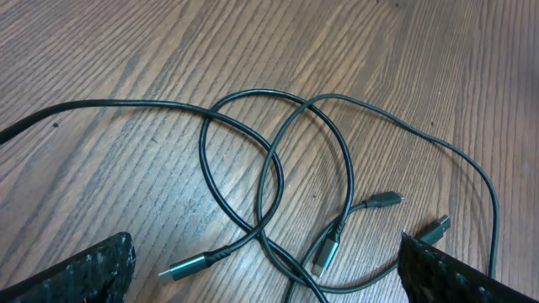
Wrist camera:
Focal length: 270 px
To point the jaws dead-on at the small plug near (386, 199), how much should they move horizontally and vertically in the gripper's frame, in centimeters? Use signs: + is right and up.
9.7, -6.3
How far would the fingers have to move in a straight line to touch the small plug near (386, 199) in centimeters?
16.3
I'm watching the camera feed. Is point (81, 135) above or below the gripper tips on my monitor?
above
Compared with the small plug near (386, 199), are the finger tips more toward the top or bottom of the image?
bottom
